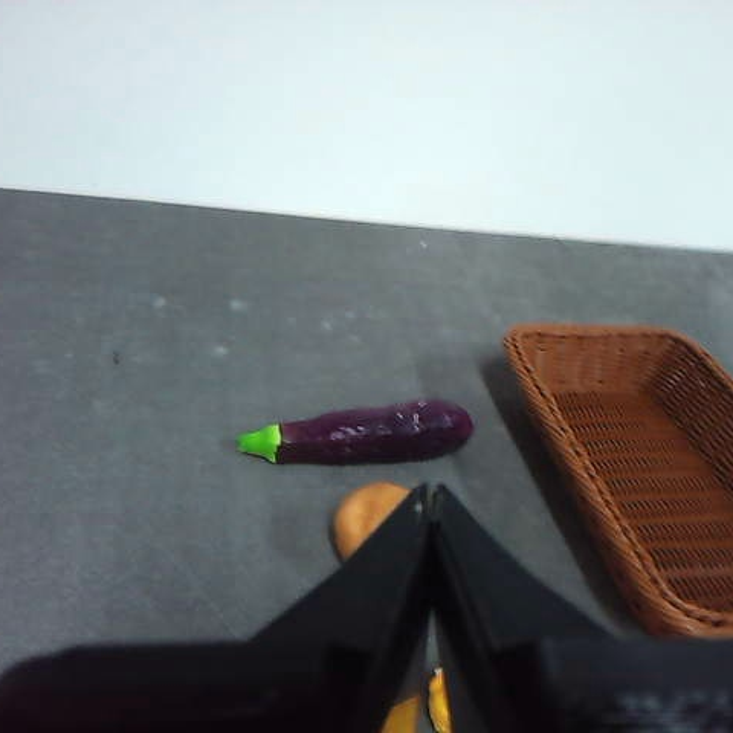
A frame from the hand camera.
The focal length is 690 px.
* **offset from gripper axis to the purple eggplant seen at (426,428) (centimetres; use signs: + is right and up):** -0.3, -14.6
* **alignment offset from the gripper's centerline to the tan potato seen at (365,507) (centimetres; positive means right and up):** -3.8, -14.8
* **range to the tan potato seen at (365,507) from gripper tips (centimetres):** 28.3
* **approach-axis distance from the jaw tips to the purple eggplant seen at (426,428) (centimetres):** 34.2
